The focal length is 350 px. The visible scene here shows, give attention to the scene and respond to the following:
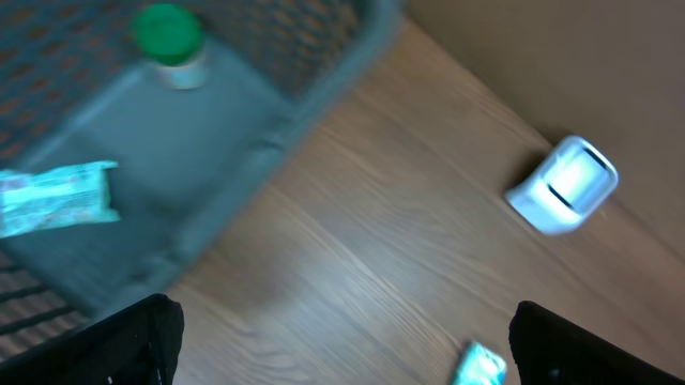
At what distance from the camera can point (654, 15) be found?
1.288ft

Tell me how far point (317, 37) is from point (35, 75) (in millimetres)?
292

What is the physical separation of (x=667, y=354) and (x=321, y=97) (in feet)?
2.381

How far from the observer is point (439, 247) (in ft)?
1.726

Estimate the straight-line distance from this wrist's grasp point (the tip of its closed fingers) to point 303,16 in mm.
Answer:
327

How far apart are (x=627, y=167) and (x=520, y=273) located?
243mm

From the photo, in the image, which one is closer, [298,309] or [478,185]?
[298,309]

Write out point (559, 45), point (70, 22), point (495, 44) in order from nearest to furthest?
point (70, 22), point (559, 45), point (495, 44)

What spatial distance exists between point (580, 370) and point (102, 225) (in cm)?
47.9

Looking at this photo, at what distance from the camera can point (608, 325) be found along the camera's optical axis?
55.9cm

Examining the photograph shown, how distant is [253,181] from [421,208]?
365mm

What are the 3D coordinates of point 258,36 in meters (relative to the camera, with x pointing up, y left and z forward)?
(0.188, 0.102, 0.415)

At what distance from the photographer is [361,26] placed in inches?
10.45

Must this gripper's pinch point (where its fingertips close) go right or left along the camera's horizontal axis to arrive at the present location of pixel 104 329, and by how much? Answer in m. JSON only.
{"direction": "left", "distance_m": 0.048}

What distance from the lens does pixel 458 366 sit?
1.625ft

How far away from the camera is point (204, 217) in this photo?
0.204 m

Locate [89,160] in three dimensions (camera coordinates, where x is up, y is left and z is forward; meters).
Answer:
(0.040, 0.310, 0.420)

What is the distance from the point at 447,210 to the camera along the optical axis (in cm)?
54.1

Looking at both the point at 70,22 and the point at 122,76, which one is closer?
the point at 70,22

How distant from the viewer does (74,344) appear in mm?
65

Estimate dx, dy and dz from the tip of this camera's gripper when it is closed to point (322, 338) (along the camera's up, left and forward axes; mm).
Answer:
(-161, 27, 370)

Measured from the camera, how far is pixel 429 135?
56.3 cm

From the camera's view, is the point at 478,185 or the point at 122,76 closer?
the point at 122,76

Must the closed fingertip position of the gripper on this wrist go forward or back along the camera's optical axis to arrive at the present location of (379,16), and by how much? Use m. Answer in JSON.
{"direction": "forward", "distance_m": 0.155}

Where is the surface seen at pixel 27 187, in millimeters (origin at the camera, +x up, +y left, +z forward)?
(7, 352, 382)

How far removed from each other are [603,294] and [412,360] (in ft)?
1.148

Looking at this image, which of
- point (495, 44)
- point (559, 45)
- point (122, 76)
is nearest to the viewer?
point (122, 76)
